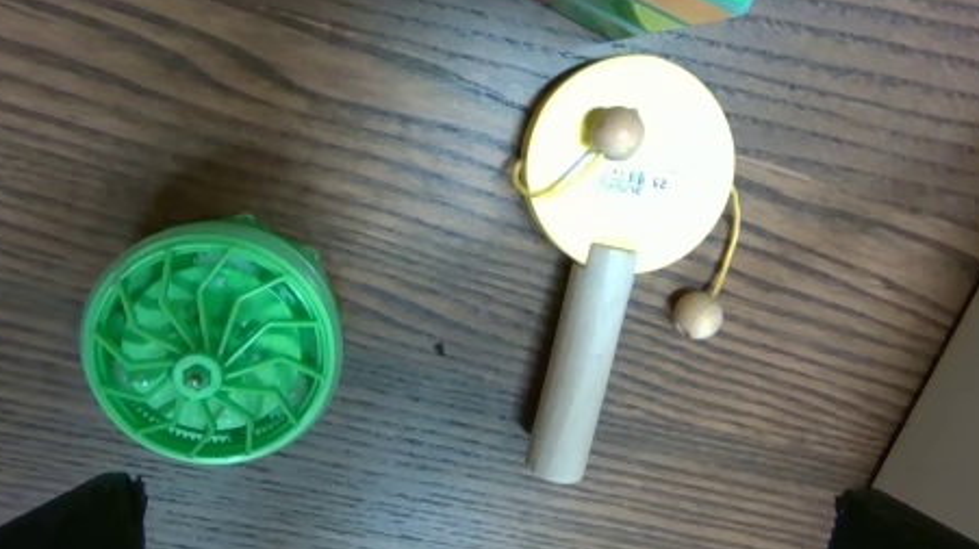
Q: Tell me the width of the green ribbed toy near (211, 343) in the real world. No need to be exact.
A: 5 cm.
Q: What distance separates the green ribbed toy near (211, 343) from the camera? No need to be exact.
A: 14 cm.
